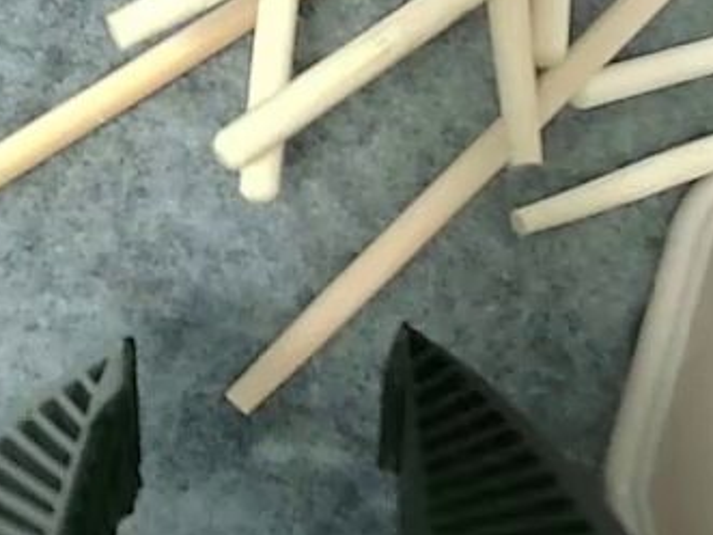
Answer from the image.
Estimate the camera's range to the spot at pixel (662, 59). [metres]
It's 0.129 m away.

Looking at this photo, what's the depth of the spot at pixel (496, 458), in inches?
About 3.7 in from the camera.

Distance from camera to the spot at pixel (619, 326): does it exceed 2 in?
Yes

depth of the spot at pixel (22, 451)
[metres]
0.095 m from the camera.

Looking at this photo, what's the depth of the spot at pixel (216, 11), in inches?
Somewhere near 4.6 in.

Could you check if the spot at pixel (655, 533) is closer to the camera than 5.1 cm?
No

